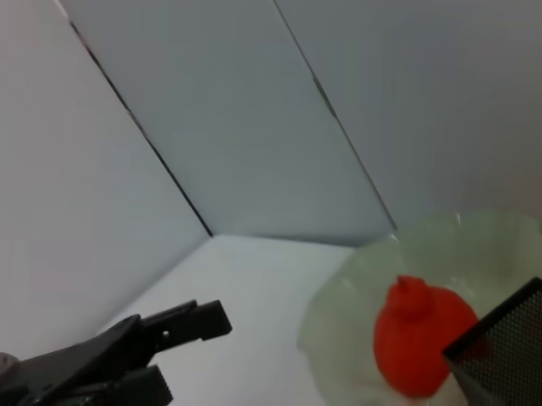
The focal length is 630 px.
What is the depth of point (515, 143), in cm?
49.3
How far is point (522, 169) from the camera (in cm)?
50.3
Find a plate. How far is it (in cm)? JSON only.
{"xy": [483, 239], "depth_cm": 54.8}
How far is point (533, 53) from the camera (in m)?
0.437
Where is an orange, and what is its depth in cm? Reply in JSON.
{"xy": [417, 340], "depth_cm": 45.4}
